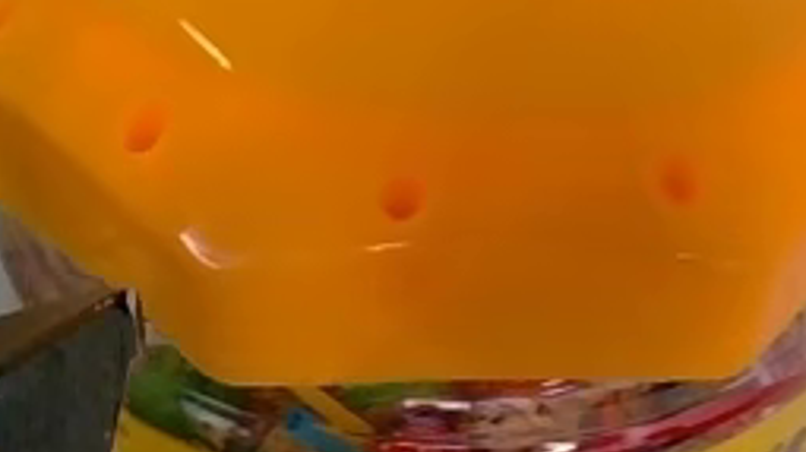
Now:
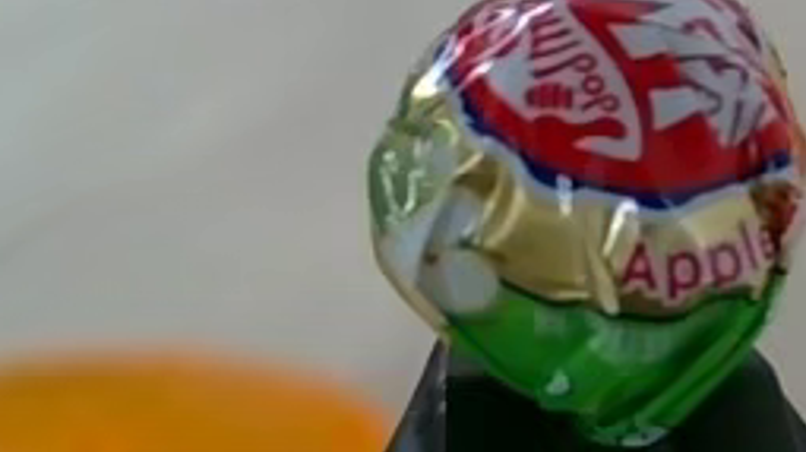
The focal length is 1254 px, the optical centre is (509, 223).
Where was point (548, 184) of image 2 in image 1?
moved
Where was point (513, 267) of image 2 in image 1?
moved
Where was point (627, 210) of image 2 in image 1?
moved
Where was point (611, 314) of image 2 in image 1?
moved
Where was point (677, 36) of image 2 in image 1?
moved
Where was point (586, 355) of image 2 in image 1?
moved
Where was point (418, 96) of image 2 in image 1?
moved
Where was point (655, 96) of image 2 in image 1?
moved
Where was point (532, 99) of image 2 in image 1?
moved
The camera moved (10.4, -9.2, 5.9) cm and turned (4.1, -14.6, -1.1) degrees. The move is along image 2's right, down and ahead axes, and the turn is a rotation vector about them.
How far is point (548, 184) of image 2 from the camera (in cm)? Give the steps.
Match in image 1: it moved, so can't triangulate
Depth by eye ≈ 6.8 cm
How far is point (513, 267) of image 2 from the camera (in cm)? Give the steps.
Match in image 1: it moved, so can't triangulate
Depth by eye ≈ 6.8 cm
